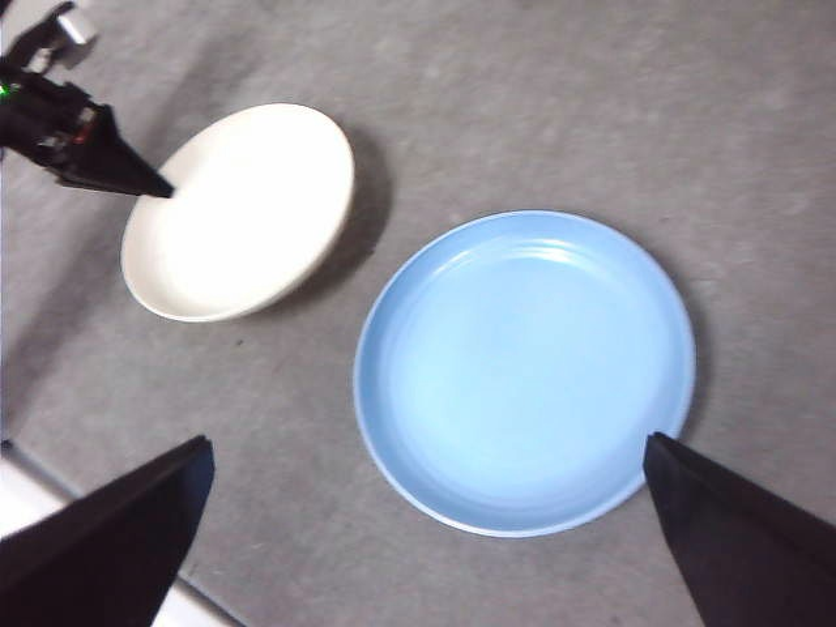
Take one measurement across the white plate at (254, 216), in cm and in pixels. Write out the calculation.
Real size ≈ 19.6 cm
Edge pixels: (147, 308), (333, 122)
Apparent size = √((333 - 147)² + (308 - 122)²) = 263 px
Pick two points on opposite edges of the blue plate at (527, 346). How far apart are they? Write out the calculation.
Real size ≈ 19.8 cm
Edge pixels: (424, 511), (620, 234)
Apparent size = √((620 - 424)² + (511 - 234)²) = 339 px
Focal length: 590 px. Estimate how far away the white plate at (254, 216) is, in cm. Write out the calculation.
Distance from the camera = focal length × real size / apparent size = 590 × 19.6 / 263 = 44.0 cm
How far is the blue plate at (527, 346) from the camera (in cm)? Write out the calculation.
Distance from the camera = focal length × real size / apparent size = 590 × 19.8 / 339 = 34.5 cm
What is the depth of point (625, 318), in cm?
35.3
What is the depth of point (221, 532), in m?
0.39
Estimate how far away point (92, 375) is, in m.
0.48
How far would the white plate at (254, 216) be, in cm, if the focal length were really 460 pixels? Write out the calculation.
Distance from the camera = focal length × real size / apparent size = 460 × 19.6 / 263 = 34.3 cm
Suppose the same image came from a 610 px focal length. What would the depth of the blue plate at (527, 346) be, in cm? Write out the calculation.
Distance from the camera = focal length × real size / apparent size = 610 × 19.8 / 339 = 35.6 cm
